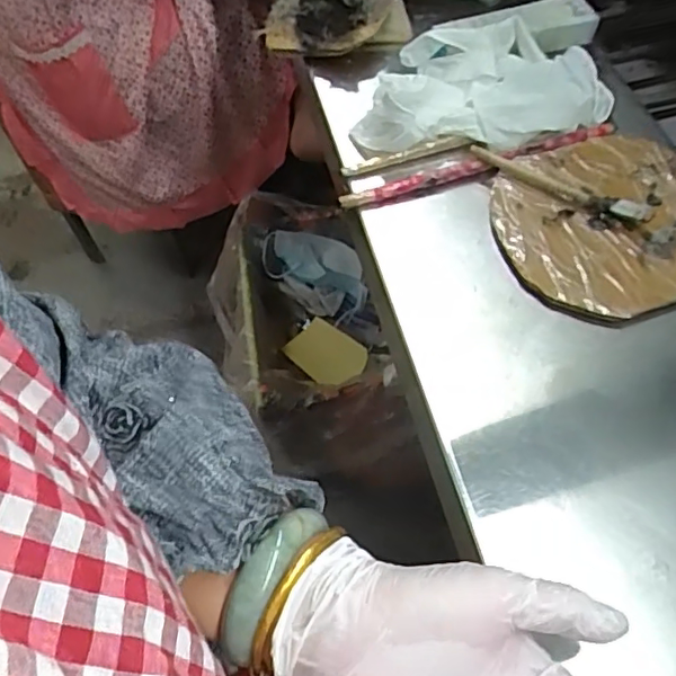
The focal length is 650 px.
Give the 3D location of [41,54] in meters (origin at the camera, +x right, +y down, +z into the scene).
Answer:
(-0.420, -0.401, 0.924)

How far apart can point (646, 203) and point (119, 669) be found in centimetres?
42.3

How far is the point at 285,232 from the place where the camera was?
94.2 cm

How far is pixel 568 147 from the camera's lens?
487mm

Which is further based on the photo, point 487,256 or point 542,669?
point 487,256

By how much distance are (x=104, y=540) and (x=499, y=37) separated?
50.5cm

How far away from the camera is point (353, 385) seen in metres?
0.777

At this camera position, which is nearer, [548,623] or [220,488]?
[548,623]

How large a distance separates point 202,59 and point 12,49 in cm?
26.6

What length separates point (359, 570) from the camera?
0.269 m

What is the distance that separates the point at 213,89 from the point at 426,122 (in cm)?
59.1

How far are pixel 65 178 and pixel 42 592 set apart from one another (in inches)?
43.66

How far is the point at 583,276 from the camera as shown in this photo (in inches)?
16.43

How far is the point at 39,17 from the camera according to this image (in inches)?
35.07

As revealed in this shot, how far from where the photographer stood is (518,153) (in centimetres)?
47.9

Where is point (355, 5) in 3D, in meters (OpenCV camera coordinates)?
(0.015, -0.282, 0.552)

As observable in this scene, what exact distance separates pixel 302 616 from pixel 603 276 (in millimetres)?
285

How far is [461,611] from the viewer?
0.254 meters

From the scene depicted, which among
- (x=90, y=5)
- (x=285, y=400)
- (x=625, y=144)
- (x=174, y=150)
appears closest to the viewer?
(x=625, y=144)

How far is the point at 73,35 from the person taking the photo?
908mm

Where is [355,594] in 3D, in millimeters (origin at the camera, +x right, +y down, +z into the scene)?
(7, 103, 261)

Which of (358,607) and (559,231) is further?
(559,231)

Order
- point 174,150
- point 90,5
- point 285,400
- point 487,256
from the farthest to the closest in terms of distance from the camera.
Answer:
point 174,150 → point 90,5 → point 285,400 → point 487,256
